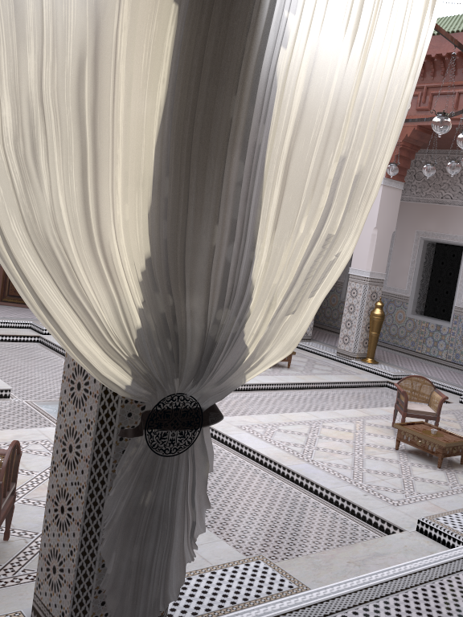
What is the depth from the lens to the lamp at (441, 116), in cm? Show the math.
Opposite edges: (451, 53), (446, 133)
Real size parallel to the image plane ≈ 30.9 cm
Size in the image = √((451 − 446)² + (133 − 53)²) = 80 px
Focal length ≈ 710 px
Distance from the camera = focal length × real size ÷ size in the image = 710 × 30.9 ÷ 80 = 274.2 cm
